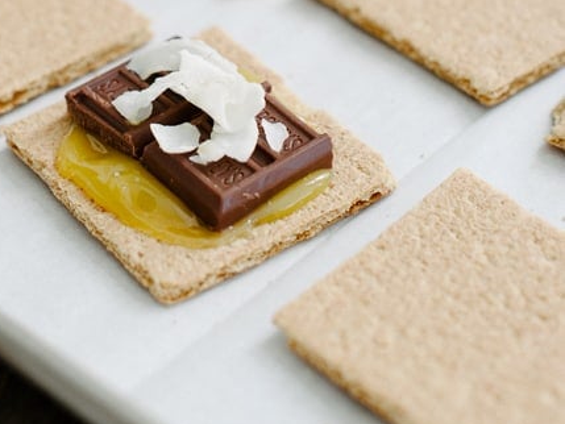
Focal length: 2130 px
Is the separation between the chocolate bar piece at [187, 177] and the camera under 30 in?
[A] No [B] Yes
[B]
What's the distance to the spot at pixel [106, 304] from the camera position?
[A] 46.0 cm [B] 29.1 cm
[A]
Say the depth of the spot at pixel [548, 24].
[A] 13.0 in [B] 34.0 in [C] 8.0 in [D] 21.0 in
[D]
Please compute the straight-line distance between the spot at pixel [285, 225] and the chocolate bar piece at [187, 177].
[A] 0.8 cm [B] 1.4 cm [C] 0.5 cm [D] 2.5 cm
[D]
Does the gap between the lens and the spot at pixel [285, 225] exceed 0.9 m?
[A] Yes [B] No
[B]
